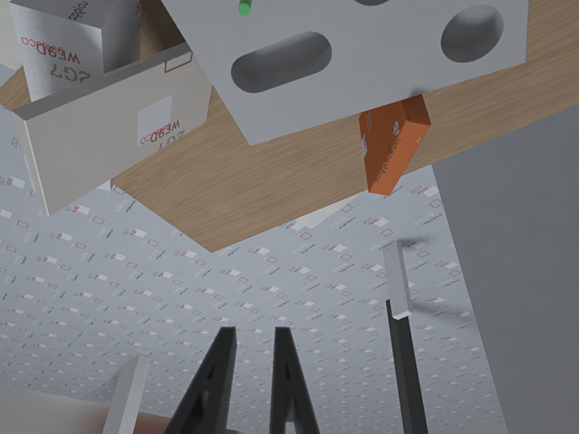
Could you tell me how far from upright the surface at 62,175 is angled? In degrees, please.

31

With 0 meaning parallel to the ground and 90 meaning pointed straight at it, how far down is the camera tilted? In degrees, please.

40

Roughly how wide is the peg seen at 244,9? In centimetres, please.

0.5

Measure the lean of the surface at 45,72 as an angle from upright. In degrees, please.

90

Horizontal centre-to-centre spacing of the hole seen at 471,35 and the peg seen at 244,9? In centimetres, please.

11.3

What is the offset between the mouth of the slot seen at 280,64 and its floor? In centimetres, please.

1.7

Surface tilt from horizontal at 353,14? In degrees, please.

0

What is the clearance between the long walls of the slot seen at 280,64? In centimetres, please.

2.4

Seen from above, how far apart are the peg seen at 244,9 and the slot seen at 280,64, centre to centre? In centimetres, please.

4.0

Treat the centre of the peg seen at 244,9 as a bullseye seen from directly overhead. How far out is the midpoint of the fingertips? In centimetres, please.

3.7

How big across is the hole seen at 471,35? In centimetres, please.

3.0

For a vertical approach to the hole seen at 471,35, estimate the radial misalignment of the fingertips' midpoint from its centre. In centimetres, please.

9.8

